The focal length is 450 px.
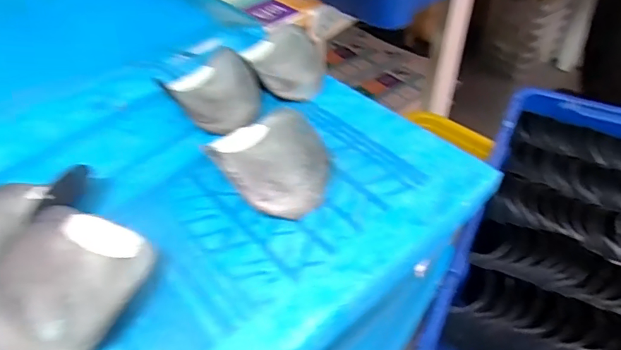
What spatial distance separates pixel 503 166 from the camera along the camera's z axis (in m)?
0.78

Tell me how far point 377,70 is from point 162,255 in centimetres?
151.6

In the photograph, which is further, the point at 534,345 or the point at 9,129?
the point at 534,345

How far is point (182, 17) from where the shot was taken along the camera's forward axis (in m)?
0.76

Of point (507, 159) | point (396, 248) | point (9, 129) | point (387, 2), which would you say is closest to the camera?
point (396, 248)

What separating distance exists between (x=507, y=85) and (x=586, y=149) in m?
1.17

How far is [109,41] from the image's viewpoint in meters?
0.71

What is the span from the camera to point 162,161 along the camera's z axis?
48.2cm

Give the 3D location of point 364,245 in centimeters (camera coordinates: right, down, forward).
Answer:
(4.7, 6.2, 39.4)

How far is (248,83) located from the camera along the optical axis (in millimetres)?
543

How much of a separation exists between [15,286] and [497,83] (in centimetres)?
193.5

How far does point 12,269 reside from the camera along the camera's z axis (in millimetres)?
342

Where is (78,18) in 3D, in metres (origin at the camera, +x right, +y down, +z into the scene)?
(-0.396, -0.267, 0.772)

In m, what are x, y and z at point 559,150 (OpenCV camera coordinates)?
(0.463, -0.045, 0.839)

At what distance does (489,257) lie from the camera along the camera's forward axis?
2.203 ft

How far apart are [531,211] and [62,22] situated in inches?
33.21

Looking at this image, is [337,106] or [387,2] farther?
[387,2]

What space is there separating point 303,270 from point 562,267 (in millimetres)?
454

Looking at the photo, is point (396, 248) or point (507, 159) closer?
point (396, 248)

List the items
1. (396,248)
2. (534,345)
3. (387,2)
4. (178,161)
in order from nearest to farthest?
1. (396,248)
2. (178,161)
3. (534,345)
4. (387,2)

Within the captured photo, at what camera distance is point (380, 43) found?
2076 mm

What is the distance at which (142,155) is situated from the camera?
1.607 feet

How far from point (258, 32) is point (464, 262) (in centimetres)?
44.8
